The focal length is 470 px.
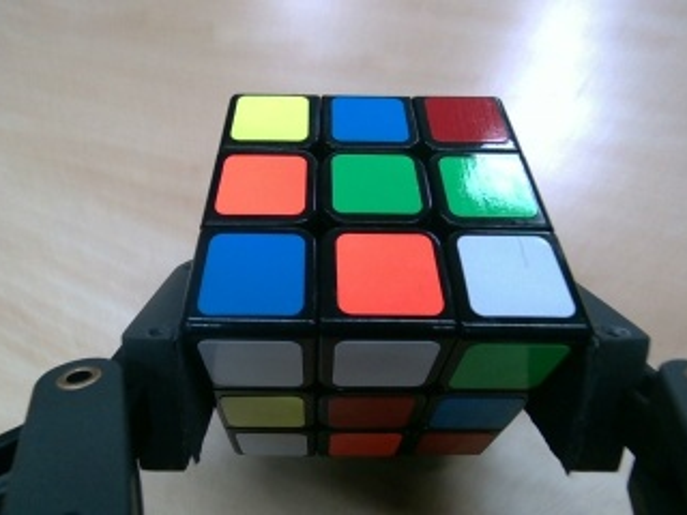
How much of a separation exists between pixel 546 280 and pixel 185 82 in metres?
0.225

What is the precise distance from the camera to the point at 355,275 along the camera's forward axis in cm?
7.3

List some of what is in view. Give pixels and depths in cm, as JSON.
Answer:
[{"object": "puzzle cube", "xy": [374, 267], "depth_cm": 7.5}]

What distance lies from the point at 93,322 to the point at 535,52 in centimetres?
25.3

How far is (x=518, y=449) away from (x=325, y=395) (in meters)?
0.087

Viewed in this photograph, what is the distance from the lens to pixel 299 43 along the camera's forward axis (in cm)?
26.2

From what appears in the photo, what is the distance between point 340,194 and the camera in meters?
0.084

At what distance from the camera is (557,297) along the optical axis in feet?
0.239

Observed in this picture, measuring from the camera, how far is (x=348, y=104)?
101mm

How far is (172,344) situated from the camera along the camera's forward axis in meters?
0.067

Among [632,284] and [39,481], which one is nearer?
[39,481]

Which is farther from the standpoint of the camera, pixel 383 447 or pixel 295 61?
pixel 295 61

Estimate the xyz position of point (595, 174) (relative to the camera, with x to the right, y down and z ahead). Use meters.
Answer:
(0.106, -0.035, 0.200)

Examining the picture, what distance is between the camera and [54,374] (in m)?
0.064

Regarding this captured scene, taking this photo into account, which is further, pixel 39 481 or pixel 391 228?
pixel 391 228

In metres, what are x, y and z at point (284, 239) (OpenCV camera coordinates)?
(-0.010, -0.003, 0.077)

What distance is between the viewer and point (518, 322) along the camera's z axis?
70mm

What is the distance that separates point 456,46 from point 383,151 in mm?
201
